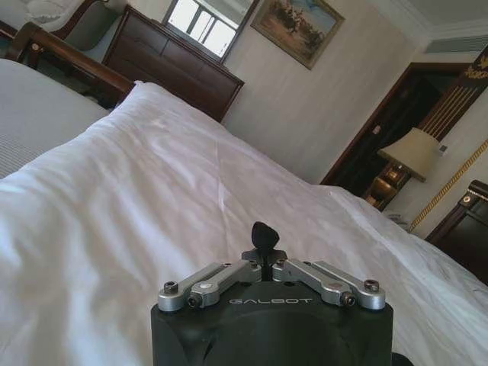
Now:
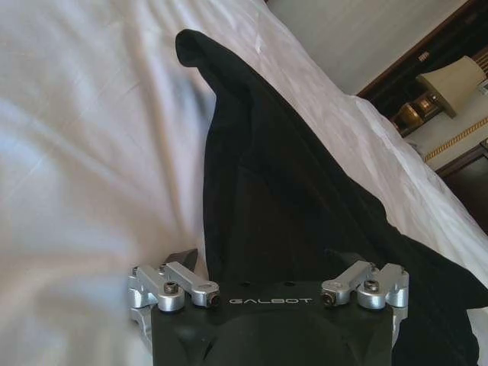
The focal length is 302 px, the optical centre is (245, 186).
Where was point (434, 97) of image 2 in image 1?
[399, 167]
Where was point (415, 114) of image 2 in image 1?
[388, 185]
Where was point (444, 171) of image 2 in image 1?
[434, 236]
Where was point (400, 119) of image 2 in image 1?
[375, 191]
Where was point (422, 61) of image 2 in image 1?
[377, 134]
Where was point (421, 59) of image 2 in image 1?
[375, 133]
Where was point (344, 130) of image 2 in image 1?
[330, 254]
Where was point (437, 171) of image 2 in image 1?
[427, 238]
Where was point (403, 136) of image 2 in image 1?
[382, 208]
